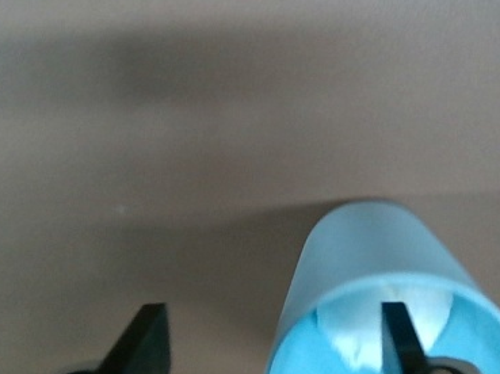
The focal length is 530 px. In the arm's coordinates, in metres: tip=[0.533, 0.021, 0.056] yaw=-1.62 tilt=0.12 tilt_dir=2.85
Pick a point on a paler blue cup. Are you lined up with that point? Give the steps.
Paler blue cup: at (370, 254)
Where the gripper would land: (286, 237)
Offset right in the picture: about 0.030 m
Offset up in the picture: about 0.021 m (measured parallel to the ground, though from here the point appears below the landing spot)
Picture right, in the arm's axes = (cos(yaw), sin(yaw)) = (cos(-1.62), sin(-1.62)) = (-0.049, -0.999)
Picture up, in the arm's axes = (-sin(yaw), cos(yaw)) = (0.999, -0.049)
Move = offset right * picture right + offset up * picture up = 0.030 * (-0.049, -0.999) + 0.021 * (0.999, -0.049) = (0.020, -0.031) m
Target = tip + move = (0.533, 0.021) + (0.020, -0.031) = (0.553, -0.010) m
Length of the move = sqrt(0.020^2 + (-0.031)^2) = 0.037 m
Lined up (within 0.02 m)? 0.037 >= 0.02, so no
